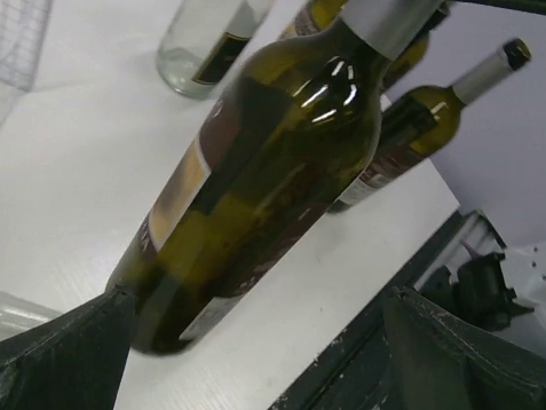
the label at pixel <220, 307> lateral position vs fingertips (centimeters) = left by 2.6
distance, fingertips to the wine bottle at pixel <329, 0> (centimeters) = 40.1
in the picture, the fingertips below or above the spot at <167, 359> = above
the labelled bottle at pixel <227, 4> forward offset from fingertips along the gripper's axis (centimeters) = 37.9
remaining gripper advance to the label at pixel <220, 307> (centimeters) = 4.9
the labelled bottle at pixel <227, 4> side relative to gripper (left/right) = left
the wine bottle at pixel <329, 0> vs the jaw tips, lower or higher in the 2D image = higher
